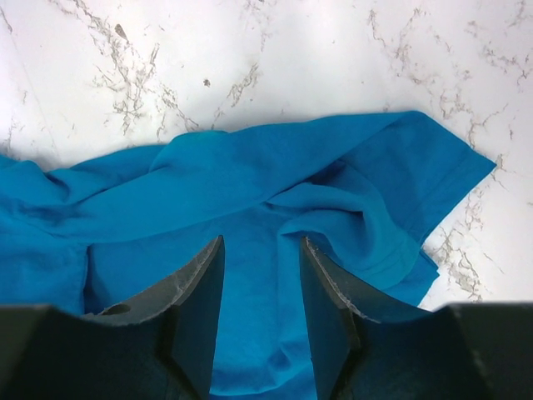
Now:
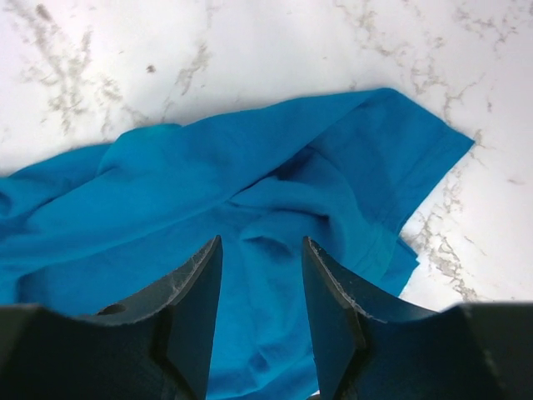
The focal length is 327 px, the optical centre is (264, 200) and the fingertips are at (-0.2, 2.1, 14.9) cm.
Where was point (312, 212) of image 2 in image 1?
[345, 215]
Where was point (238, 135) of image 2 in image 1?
[280, 143]
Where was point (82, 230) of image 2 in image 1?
[131, 218]
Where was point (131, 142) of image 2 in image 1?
[183, 144]
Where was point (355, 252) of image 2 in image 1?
[383, 249]
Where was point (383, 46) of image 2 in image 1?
[416, 76]
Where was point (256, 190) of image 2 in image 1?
[294, 192]
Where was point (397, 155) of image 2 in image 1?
[423, 172]
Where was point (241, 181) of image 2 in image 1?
[280, 184]
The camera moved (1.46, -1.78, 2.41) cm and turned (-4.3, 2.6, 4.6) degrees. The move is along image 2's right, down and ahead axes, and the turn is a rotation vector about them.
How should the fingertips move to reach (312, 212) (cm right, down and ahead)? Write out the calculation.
Same point in image 1: (345, 215)
Lens distortion: small
With the camera's turn undone = (345, 215) rotated by (4.3, -2.6, -4.6) degrees = (329, 185)
Parallax in y = 185 − 212 = -27 px
Pixels from centre = 185 − 200 = -15 px
Depth = (focal length × move down − pixels from centre × move ahead) / parallax = (327 × (-1.78) − (-15) × 2.41) / (-27) = (-582.06 − (-36.15)) / (-27) = -545.91 / (-27) = 20.2 cm
Right of the camera = (x − centre x) × depth / focal length = (312 − 264) × 20.2 / 327 = 3.0 cm
Down from the camera = (y − centre y) × depth / focal length = (212 − 200) × 20.2 / 327 = 0.7 cm
From the fingertips = (right, down, depth) − fingertips = (3.0, 0.7, 20.2) − (-0.2, 2.1, 14.9) = (3.2, -1.4, 5.3) cm
Is that point where the fingertips would close? no
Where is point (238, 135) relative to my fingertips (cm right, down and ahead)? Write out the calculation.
Same point in image 1: (280, 143)
Lens distortion: small
With the camera's turn undone = (280, 143) rotated by (4.3, -2.6, -4.6) degrees = (260, 117)
Parallax in x = 260 − 238 = 22 px
Pixels from centre = 260 − 264 = -4 px
Depth = (focal length × move right − pixels from centre × move ahead) / parallax = (327 × 1.46 − (-4) × 2.41) / 22 = (477.42 − (-9.64)) / 22 = 487.06 / 22 = 22.1 cm
Right of the camera = (x − centre x) × depth / focal length = (238 − 264) × 22.1 / 327 = -1.8 cm
Down from the camera = (y − centre y) × depth / focal length = (135 − 200) × 22.1 / 327 = -4.4 cm
From the fingertips = (right, down, depth) − fingertips = (-1.8, -4.4, 22.1) − (-0.2, 2.1, 14.9) = (-1.6, -6.5, 7.2) cm
Is that point where the fingertips would close? no
